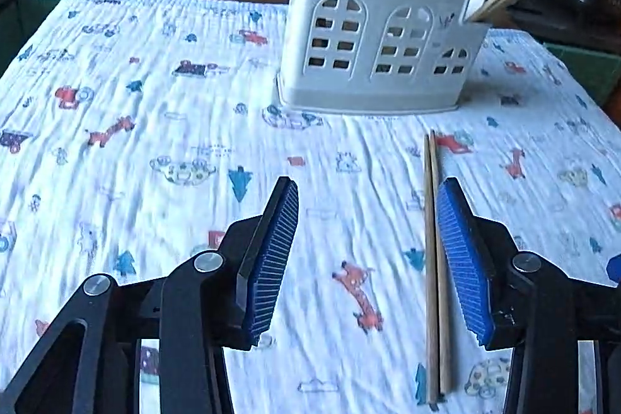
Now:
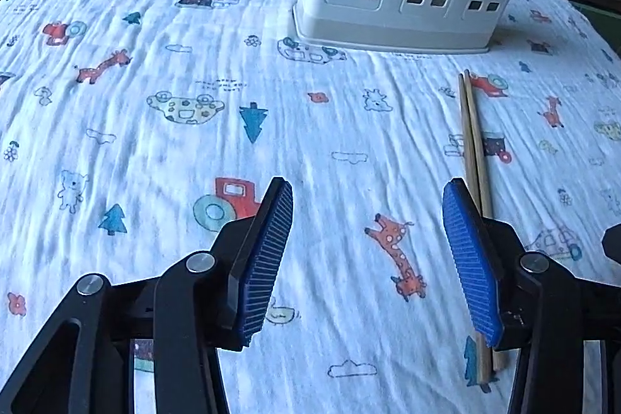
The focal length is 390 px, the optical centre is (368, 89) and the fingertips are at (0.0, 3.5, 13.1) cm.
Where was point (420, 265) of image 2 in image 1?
[379, 304]
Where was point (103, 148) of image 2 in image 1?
[114, 204]
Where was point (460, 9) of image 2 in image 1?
[426, 75]
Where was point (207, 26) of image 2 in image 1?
[200, 95]
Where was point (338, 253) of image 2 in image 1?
[309, 294]
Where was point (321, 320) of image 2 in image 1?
[293, 346]
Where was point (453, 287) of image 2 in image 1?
[408, 321]
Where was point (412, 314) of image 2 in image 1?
[370, 344]
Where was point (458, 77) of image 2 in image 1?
[424, 137]
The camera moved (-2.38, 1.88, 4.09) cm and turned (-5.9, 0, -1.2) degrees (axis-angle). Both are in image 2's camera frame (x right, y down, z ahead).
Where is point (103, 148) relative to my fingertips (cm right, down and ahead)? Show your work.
In image 1: (114, 204)
Lens distortion: too large to triangulate
Estimated depth ≈ 18.9 cm
Right of the camera ≈ -15.6 cm
Down from the camera ≈ 3.5 cm
From the fingertips = (right, down, depth) - fingertips = (-15.6, 3.5, 18.9) - (0.0, 3.5, 13.1) = (-15.6, 0.0, 5.8) cm
Between the fingers? no
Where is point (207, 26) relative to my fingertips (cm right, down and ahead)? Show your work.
In image 1: (200, 95)
Lens distortion: too large to triangulate
Estimated depth ≈ 30.0 cm
Right of the camera ≈ -13.3 cm
Down from the camera ≈ -5.3 cm
From the fingertips = (right, down, depth) - fingertips = (-13.3, -5.3, 30.0) - (0.0, 3.5, 13.1) = (-13.3, -8.8, 16.9) cm
Between the fingers? no
